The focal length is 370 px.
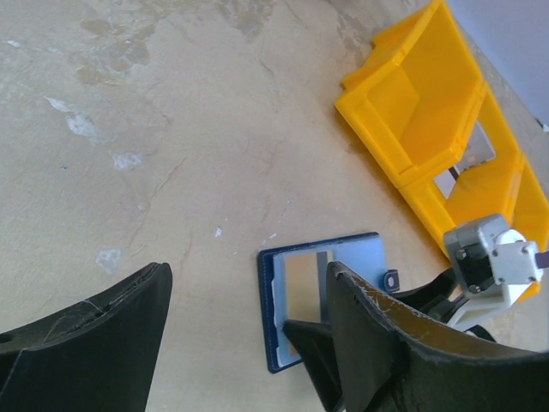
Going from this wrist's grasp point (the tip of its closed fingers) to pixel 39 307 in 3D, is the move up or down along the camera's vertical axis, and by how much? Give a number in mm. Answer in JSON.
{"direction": "down", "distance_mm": 35}

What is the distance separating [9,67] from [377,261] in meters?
0.350

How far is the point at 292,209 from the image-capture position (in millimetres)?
343

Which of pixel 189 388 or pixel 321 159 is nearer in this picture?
pixel 189 388

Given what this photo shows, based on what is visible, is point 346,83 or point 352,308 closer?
point 352,308

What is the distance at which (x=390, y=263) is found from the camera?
0.421 m

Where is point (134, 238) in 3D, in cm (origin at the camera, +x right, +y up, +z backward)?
(-9.8, -2.2, -25.4)

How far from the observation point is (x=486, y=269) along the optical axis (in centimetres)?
20.0

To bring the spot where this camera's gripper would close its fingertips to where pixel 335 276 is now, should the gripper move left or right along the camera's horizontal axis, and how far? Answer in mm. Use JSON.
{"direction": "right", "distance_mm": 33}

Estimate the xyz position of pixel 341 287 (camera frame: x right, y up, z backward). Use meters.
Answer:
(0.022, -0.027, -0.121)

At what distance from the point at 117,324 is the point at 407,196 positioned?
1.205ft

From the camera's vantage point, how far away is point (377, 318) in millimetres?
88

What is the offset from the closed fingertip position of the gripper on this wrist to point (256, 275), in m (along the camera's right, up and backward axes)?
(-0.005, -0.032, -0.163)

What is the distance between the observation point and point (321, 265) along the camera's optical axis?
1.135ft

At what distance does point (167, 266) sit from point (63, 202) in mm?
130

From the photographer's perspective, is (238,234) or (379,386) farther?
(238,234)

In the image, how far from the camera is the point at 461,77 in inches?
17.53

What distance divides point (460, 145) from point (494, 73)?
0.398 m

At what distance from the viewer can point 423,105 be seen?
47.8 cm

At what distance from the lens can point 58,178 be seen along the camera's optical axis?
230mm

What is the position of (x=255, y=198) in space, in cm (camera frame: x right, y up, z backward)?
(-1.7, 0.6, -32.0)

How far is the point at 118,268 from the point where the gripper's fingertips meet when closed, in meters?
0.136

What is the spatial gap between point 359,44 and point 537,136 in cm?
56.5

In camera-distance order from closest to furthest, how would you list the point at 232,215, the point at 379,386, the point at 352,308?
the point at 379,386 → the point at 352,308 → the point at 232,215

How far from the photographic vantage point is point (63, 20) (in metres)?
0.243

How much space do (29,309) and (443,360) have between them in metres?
0.235

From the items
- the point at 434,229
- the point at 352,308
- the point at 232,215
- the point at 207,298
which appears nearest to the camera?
the point at 352,308
